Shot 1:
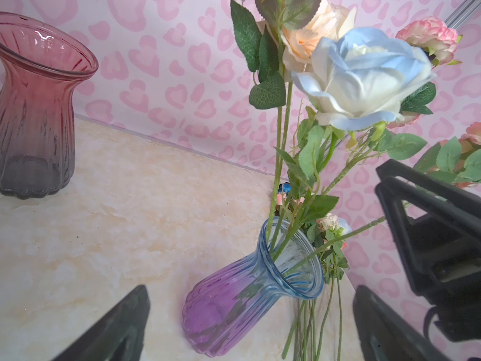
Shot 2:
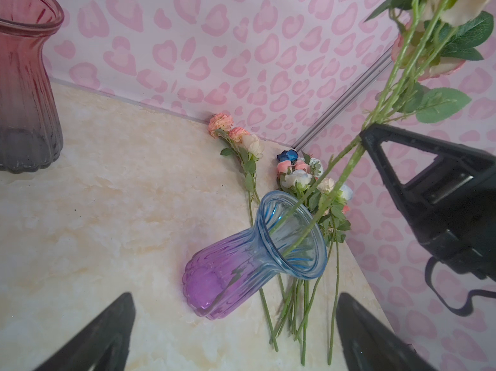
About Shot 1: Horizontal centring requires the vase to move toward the right.
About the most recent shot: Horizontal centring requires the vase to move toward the right.
